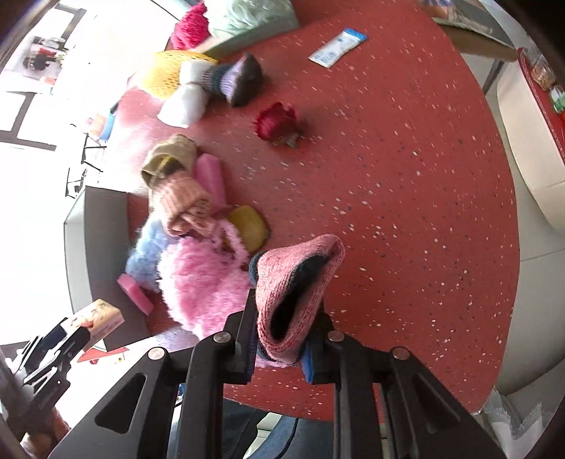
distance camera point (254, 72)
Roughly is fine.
~0.20 m
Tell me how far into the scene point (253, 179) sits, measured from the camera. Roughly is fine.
~0.22 m
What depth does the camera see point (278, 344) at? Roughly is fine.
~0.07 m
